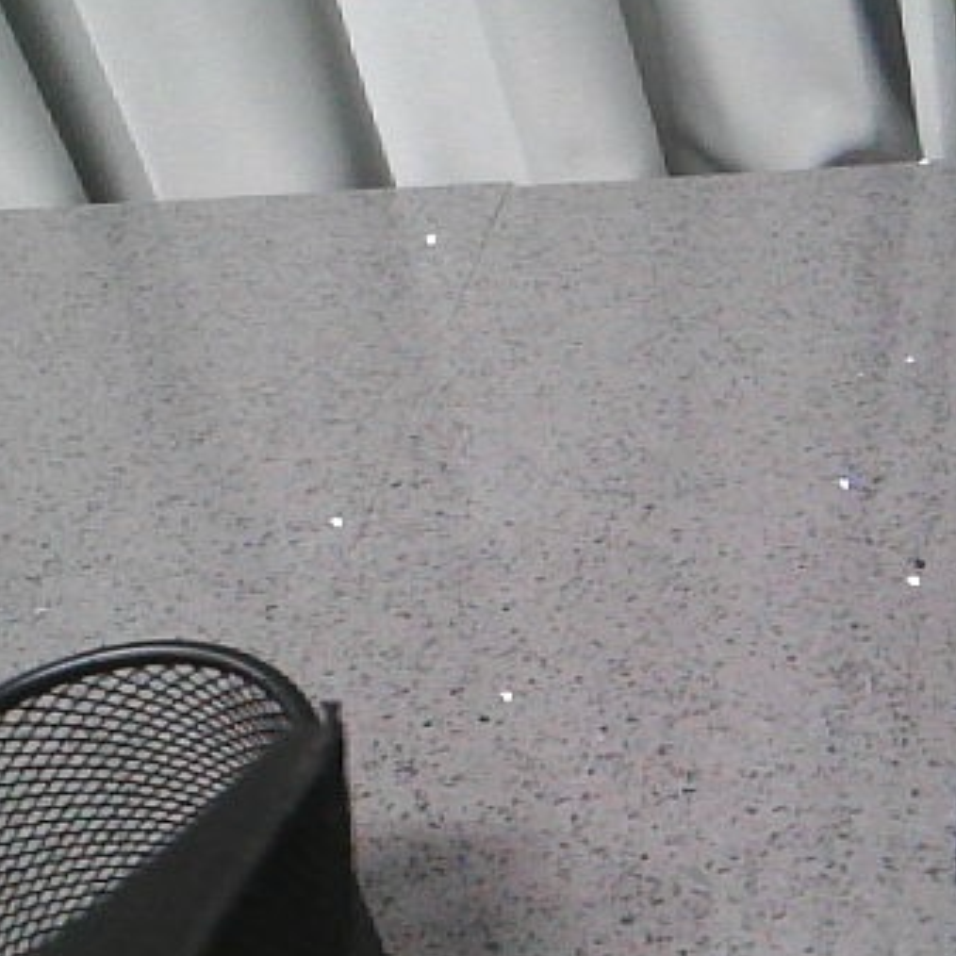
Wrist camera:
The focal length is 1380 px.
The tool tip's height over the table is nineteen centimetres.
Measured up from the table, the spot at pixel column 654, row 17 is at six centimetres.
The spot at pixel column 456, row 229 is zero centimetres above the table.
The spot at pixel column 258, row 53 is six centimetres above the table.
